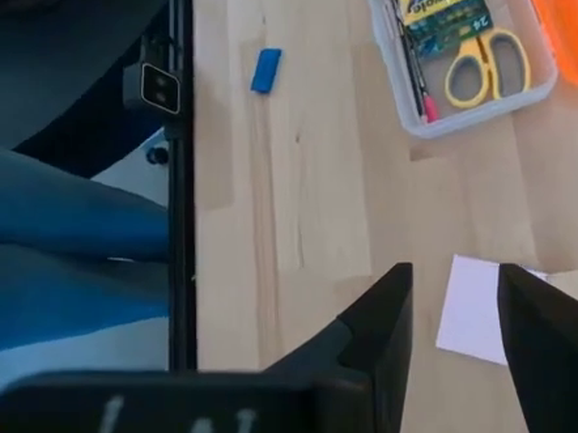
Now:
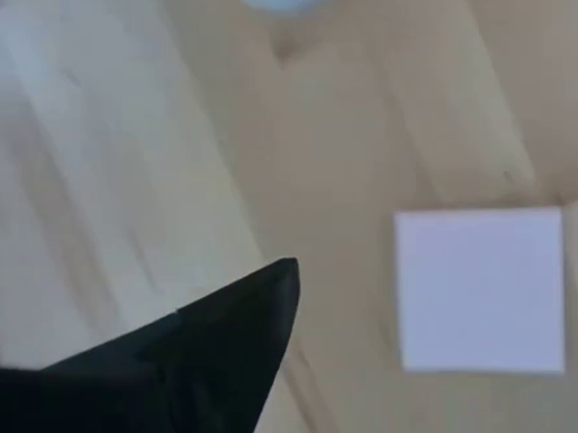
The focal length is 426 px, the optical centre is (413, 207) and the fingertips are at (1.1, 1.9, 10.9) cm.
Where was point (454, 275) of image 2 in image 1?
[477, 297]
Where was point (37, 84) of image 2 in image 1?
[277, 140]
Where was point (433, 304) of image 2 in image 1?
[461, 311]
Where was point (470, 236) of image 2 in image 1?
[492, 277]
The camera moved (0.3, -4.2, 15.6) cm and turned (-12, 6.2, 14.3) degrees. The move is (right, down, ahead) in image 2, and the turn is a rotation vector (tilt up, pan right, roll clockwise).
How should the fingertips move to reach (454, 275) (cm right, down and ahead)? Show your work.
In image 1: (477, 297)
Lens distortion: small
With the camera's turn undone = (477, 297) rotated by (12, -6.2, -14.3) degrees = (439, 194)
Disparity in y = 194 - 275 = -81 px
Pixels from centre = 194 - 207 = -13 px
Depth = (focal length · move down - pixels from centre · move ahead) / disparity = (426 · (-4.2) - (-13) · 15.6) / (-81) = (-1789.2 - (-202.8)) / (-81) = -1586.4 / (-81) = 19.6 cm
Right of the camera = (x - centre x) · depth / focal length = (454 - 413) · 19.6 / 426 = 1.9 cm
Down from the camera = (y - centre y) · depth / focal length = (275 - 207) · 19.6 / 426 = 3.1 cm
From the fingertips = (right, down, depth) - fingertips = (1.9, 3.1, 19.6) - (1.1, 1.9, 10.9) = (0.8, 1.2, 8.7) cm
If I closed now, would that point be between the fingertips? no
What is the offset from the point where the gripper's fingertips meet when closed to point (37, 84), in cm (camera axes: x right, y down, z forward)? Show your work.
In image 1: (277, 140)
Lens distortion: small
With the camera's turn undone = (277, 140) rotated by (12, -6.2, -14.3) degrees = (191, 86)
Disparity in x = 191 - 37 = 154 px
Pixels from centre = 191 - 413 = -222 px
Depth = (focal length · move right - pixels from centre · move ahead) / disparity = (426 · 0.3 - (-222) · 15.6) / 154 = (127.8 - (-3463.2)) / 154 = 3591 / 154 = 23.3 cm
Right of the camera ≈ -20.9 cm
Down from the camera ≈ -6.8 cm
From the fingertips = (right, down, depth) - fingertips = (-20.9, -6.8, 23.3) - (1.1, 1.9, 10.9) = (-22.0, -8.7, 12.4) cm
If I closed now, would that point be between the fingertips? no
